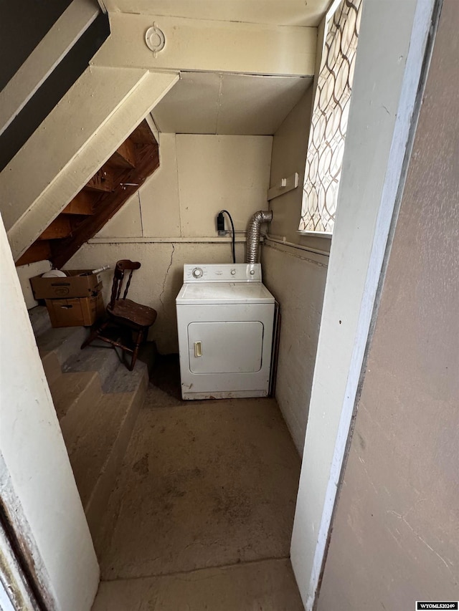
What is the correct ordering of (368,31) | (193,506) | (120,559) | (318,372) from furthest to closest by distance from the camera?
(193,506)
(120,559)
(318,372)
(368,31)

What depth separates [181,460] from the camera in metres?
1.49

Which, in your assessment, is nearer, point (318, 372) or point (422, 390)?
point (422, 390)

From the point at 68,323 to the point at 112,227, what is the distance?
0.97 metres

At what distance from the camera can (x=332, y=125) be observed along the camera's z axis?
3.69ft

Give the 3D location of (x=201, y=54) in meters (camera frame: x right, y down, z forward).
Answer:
(-0.14, -1.22, 1.18)

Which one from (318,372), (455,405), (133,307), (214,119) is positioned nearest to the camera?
(455,405)

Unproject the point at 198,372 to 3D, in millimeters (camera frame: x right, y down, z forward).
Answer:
(-245, 529, 1909)

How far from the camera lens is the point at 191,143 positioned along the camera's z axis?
217 cm

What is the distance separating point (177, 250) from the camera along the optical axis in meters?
2.42

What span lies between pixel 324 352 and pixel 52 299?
7.19 feet

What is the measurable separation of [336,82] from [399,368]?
1290 mm

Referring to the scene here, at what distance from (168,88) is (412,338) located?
61.4 inches

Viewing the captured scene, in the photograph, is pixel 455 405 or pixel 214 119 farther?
pixel 214 119

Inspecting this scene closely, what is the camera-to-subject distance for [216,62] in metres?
1.20

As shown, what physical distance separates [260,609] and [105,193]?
2.77m

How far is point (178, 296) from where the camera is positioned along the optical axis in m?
1.79

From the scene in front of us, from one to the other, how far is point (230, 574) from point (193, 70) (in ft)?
7.49

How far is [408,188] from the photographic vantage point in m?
0.42

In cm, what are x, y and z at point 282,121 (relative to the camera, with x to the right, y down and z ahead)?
(40, -140, 184)

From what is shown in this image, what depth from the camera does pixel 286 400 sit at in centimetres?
173

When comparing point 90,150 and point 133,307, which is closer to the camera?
point 90,150

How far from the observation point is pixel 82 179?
1371 millimetres
